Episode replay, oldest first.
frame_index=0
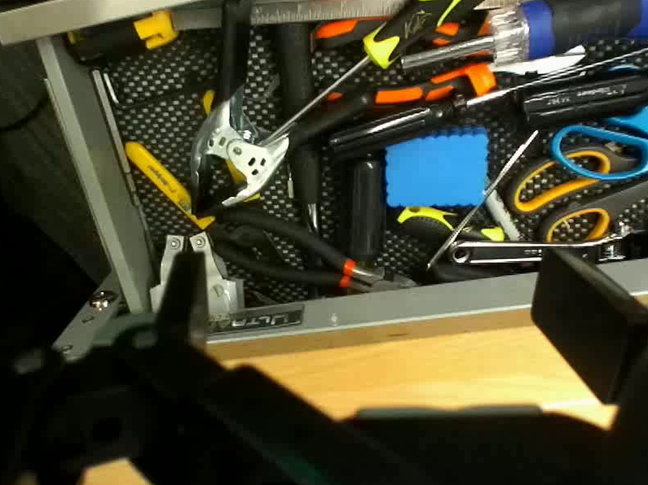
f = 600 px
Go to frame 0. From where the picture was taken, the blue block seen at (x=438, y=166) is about thirty-nine centimetres away.
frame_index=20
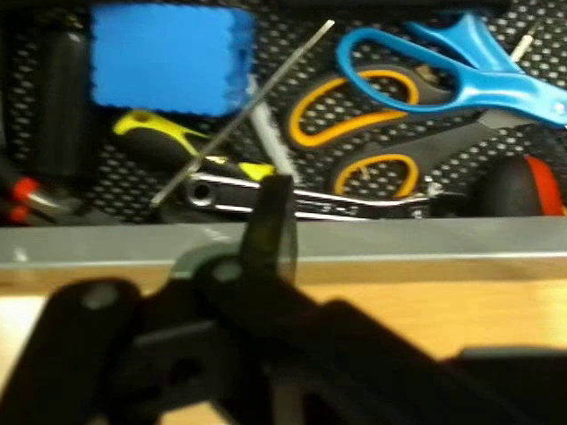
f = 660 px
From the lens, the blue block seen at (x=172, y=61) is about thirty centimetres away.
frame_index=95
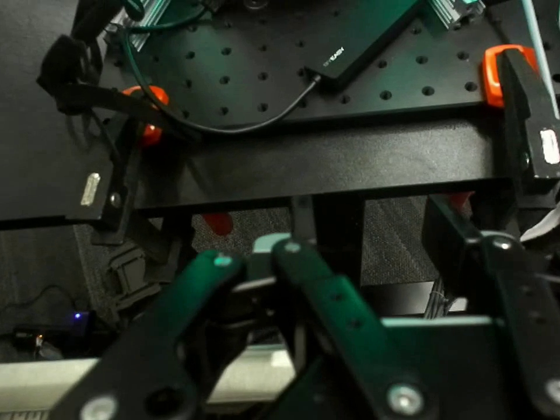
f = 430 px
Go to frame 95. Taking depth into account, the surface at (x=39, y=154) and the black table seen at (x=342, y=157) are nineteen centimetres apart.
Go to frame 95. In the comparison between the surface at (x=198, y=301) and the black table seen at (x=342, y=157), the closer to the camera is the surface at (x=198, y=301).
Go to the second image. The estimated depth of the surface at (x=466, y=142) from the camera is thirty-three centimetres.
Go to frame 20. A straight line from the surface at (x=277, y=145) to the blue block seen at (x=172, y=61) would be seven centimetres long.
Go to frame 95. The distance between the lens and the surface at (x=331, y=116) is twenty-six centimetres.
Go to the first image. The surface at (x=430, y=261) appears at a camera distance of forty-three centimetres.
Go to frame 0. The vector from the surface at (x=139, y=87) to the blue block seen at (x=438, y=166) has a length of twenty-one centimetres.
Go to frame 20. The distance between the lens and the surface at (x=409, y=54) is thirty-one centimetres.
